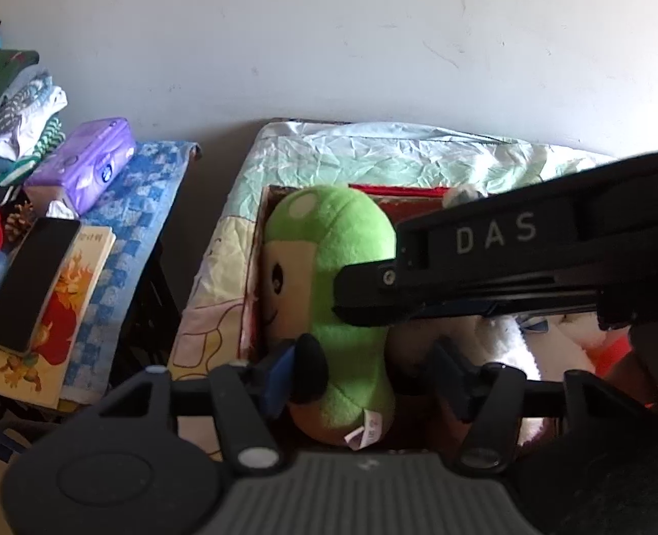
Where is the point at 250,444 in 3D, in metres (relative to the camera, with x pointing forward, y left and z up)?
(0.065, 0.015, -0.033)

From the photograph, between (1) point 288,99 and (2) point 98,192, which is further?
(1) point 288,99

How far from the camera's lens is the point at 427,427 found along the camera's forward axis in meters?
0.203

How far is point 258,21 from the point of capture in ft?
1.523

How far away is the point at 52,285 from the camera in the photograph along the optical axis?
11.89 inches

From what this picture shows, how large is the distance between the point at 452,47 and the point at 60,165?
0.567m

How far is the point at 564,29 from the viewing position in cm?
42.3

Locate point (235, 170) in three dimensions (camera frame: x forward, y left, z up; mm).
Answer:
(648, 170, 170)

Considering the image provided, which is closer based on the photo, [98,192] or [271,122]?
[98,192]

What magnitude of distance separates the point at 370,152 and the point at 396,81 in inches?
5.54

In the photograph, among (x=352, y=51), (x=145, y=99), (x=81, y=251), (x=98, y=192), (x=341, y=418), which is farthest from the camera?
(x=145, y=99)

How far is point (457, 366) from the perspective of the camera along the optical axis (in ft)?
0.344

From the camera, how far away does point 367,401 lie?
157mm

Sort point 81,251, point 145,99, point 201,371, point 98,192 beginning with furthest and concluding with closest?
point 145,99 > point 98,192 > point 81,251 > point 201,371

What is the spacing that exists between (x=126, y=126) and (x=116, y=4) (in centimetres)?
22.7

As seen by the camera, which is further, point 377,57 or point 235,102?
point 235,102

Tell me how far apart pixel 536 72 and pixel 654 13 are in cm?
28.1

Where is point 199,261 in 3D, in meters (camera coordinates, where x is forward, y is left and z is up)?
(0.801, 0.285, 0.011)

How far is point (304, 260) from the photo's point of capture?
159 mm

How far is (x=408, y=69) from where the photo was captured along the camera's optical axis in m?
0.509

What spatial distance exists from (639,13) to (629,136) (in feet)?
0.847

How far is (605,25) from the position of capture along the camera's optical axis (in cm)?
39.8

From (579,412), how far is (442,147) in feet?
1.695
